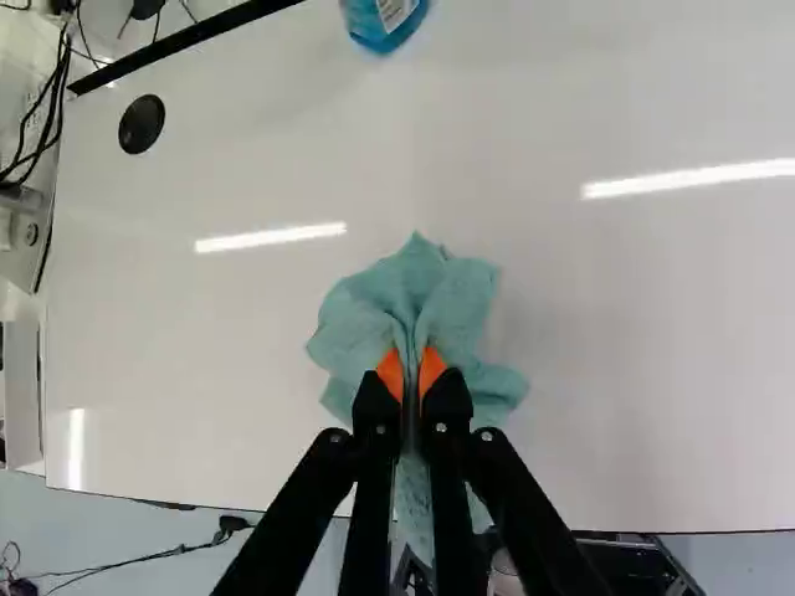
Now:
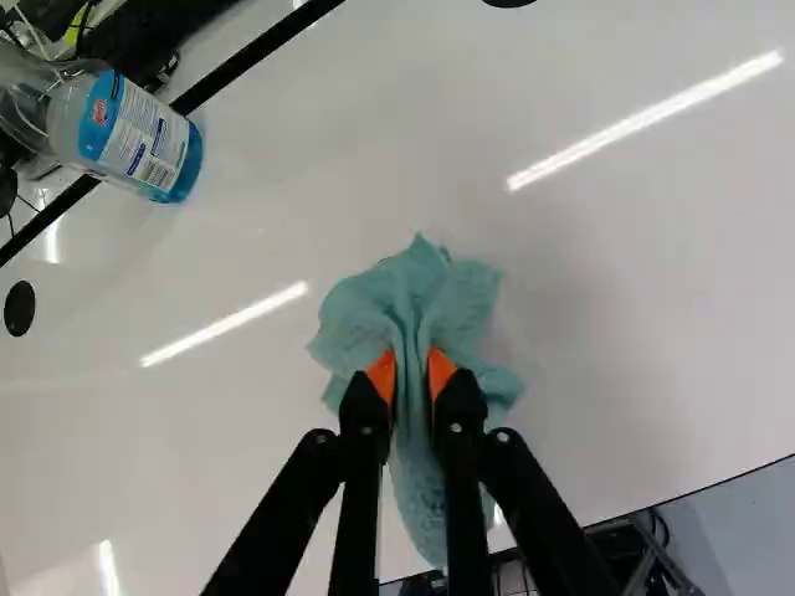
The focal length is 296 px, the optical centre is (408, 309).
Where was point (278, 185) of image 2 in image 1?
[524, 65]
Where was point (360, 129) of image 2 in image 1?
[649, 31]
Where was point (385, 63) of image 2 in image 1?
out of view
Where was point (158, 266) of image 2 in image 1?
[341, 118]
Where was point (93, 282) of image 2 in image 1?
[251, 116]
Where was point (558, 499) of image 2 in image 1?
on the gripper
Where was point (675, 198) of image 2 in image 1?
out of view
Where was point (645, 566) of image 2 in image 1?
[675, 592]
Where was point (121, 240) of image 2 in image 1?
[299, 78]
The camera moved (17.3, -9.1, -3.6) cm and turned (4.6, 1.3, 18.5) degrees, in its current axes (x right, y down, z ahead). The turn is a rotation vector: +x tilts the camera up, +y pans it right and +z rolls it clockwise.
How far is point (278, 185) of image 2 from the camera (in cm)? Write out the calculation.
In image 1: (524, 65)
Lens distortion: small
Corrected for the turn = (524, 65) rotated by (-4.6, -1.3, -18.5) degrees = (436, 82)
Parallax in x = 436 - 278 = 158 px
Pixels from centre = 436 - 408 = 28 px
Depth = (focal length * move right - pixels from centre * move ahead) / parallax = (296 * 17.3 - 28 * (-3.6)) / 158 = (5120.8 - (-100.8)) / 158 = 5221.6 / 158 = 33.0 cm
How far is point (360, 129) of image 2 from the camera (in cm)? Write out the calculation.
In image 1: (649, 31)
Lens distortion: too large to triangulate
Depth by eye: about 31.1 cm
